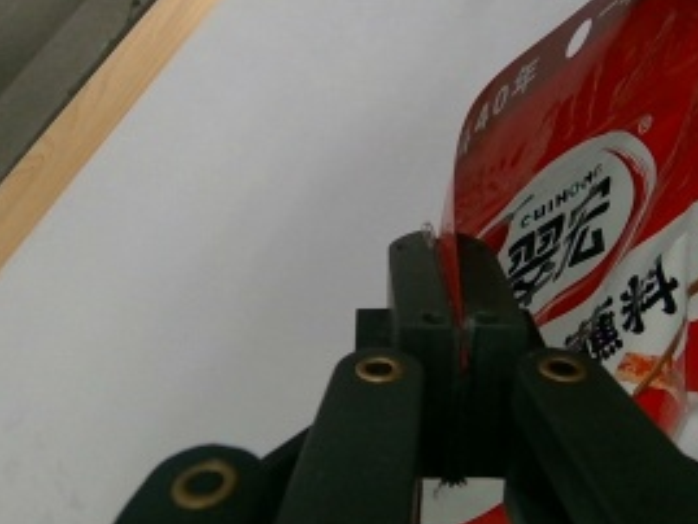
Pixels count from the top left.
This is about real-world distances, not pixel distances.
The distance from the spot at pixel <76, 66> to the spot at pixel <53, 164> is 116.9 cm.
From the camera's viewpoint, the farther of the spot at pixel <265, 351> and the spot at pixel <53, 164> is the spot at pixel <53, 164>.
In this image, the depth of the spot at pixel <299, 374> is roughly 31.5 cm.
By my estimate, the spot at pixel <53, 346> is 36.7 cm from the camera.
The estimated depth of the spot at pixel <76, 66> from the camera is 145.0 cm.
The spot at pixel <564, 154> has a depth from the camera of 13.7 cm.
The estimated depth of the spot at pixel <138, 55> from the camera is 48.7 cm.
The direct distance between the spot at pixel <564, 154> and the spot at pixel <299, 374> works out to 21.5 cm.
